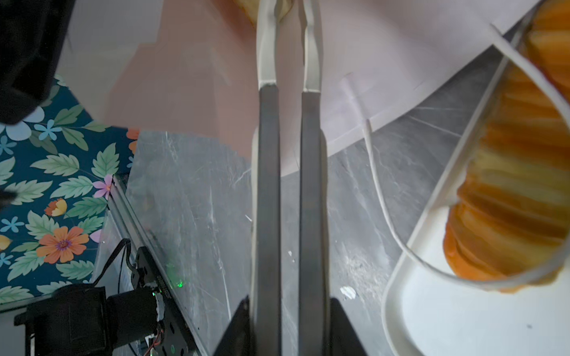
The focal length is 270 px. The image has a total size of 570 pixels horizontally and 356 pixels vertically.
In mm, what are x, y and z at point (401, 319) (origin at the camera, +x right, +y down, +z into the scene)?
(78, 88, 185)

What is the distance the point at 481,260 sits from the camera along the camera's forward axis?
0.134 metres

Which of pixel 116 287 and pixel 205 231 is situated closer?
pixel 205 231

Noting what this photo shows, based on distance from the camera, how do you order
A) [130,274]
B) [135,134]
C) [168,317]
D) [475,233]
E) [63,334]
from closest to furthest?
[475,233]
[63,334]
[168,317]
[130,274]
[135,134]

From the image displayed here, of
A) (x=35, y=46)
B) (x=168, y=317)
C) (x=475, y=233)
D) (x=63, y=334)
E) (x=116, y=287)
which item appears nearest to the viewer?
(x=35, y=46)

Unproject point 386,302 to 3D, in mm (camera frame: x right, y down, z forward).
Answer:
(68, 77, 184)

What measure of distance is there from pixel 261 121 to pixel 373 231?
0.480 ft

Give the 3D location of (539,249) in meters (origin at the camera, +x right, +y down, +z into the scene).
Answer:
(0.113, 0.030, 0.120)

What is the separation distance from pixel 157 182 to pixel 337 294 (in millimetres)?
363

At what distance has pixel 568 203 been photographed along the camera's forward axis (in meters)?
0.113

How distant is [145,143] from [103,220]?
26.3 centimetres

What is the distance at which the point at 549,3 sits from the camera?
0.390 feet

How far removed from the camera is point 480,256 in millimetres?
134

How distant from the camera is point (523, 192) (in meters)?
0.120

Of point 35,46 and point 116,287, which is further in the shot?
point 116,287

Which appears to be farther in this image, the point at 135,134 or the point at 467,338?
the point at 135,134

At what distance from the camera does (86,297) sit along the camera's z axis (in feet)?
1.115

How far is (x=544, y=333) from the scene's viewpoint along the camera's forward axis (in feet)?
0.454

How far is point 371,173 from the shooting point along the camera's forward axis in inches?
8.01

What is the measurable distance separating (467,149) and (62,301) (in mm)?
426

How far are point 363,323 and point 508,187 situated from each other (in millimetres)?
135

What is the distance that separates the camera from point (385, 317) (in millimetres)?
184

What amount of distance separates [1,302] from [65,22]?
77.5 cm
